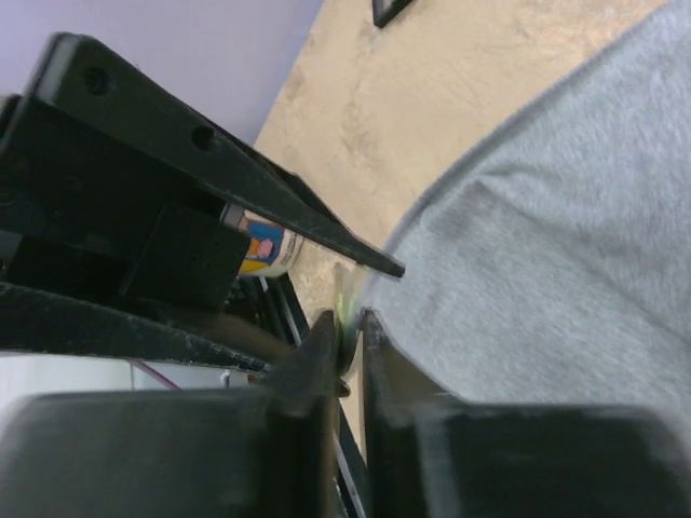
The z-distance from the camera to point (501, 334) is 10.9 in.
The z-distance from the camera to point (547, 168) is 10.4 in.
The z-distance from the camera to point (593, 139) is 9.8 in.
